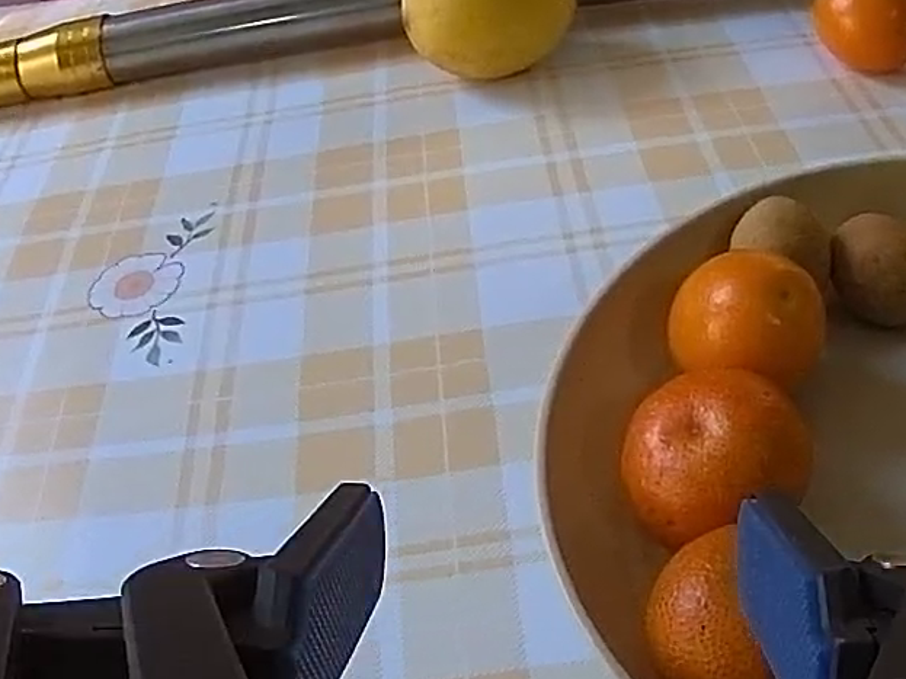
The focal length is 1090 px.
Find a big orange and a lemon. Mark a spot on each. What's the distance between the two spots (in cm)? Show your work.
Big orange: pixel (707, 439), depth ~ 20.4 cm
Lemon: pixel (489, 0), depth ~ 36.7 cm
Difference across the image ~ 13.2 cm
Depth difference = 36.7 - 20.4 = 16.3 cm
Straight-line distance = sqrt(difference across the image**2 + depth difference**2) = sqrt(13.2**2 + 16.3**2) = 21.0 cm
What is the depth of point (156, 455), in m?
0.260
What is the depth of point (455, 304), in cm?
29.6
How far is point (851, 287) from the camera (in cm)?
26.0
